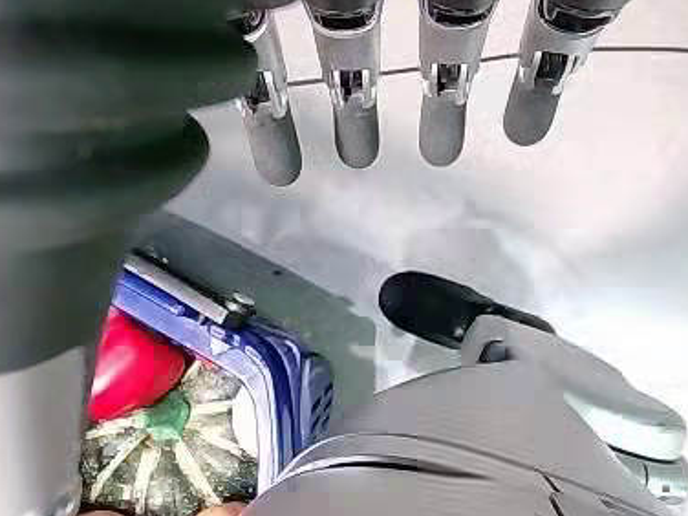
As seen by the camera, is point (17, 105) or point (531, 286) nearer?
point (17, 105)

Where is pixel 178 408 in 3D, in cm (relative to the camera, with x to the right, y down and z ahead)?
(-13.5, 12.5, 48.2)

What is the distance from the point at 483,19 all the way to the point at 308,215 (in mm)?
530

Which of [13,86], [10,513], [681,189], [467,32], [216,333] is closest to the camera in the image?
[13,86]

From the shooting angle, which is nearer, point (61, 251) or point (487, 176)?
point (61, 251)

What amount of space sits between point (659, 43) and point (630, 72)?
40 mm

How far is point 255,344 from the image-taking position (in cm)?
40.8

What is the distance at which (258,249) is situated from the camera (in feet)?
2.20

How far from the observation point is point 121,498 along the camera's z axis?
486mm

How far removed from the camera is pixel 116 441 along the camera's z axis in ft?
1.60

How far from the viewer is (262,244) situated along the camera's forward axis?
0.67 meters

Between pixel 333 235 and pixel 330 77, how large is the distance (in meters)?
0.48

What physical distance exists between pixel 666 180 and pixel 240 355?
1.526 feet

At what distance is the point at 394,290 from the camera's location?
562 mm

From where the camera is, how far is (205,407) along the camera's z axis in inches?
18.60

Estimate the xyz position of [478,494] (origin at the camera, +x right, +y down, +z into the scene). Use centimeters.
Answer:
(2.8, 4.9, 11.6)

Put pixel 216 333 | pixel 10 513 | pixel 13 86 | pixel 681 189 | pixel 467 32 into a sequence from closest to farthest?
pixel 13 86 < pixel 10 513 < pixel 467 32 < pixel 216 333 < pixel 681 189

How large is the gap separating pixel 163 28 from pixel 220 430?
0.45 metres

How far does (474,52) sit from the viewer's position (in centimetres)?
14.9

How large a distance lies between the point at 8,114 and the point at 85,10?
0.01m

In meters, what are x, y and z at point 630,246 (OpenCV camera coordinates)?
(0.303, -0.012, 0.589)

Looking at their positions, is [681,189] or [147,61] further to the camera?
[681,189]

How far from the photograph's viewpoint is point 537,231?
60.7 centimetres
